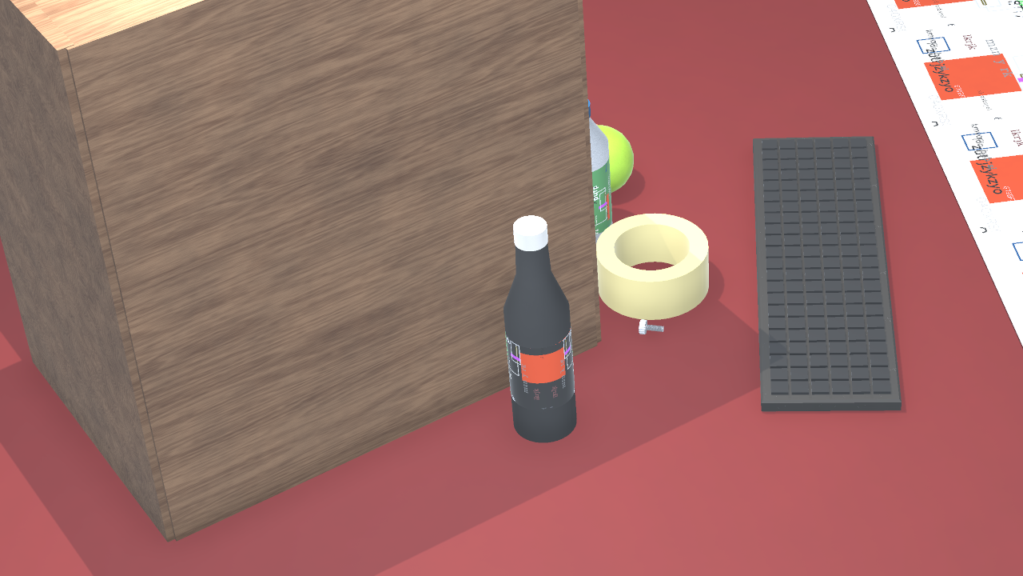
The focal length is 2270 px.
The roll of tape at column 658, row 285 has a width of 0.11 m.
The width across the bottle at column 539, row 341 works out to 0.06 m.
